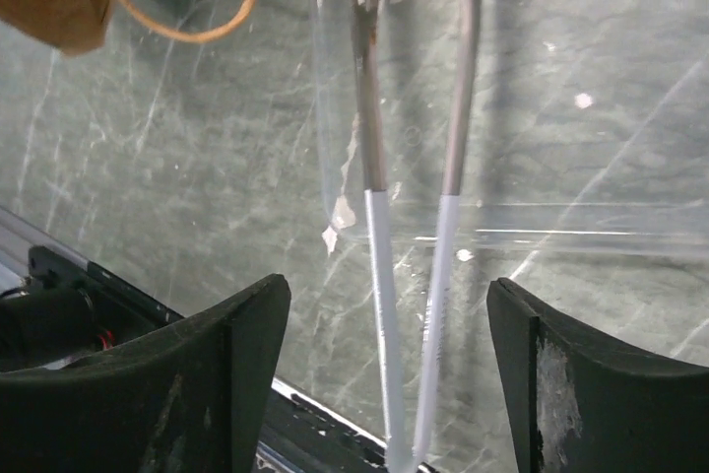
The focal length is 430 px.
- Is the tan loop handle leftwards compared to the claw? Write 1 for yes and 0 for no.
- 1
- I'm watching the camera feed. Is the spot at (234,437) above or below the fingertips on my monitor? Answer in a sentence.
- The spot at (234,437) appears below the fingertips in the shot.
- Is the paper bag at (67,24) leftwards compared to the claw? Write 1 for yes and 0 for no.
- 1
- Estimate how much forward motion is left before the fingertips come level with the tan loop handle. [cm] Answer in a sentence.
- To be level with the tan loop handle, the gripper must still advance 20.5 cm.
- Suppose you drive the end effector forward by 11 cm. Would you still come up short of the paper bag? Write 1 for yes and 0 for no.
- 1
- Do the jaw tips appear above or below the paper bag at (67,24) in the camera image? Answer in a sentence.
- The jaw tips appear below the paper bag at (67,24) in the camera image.
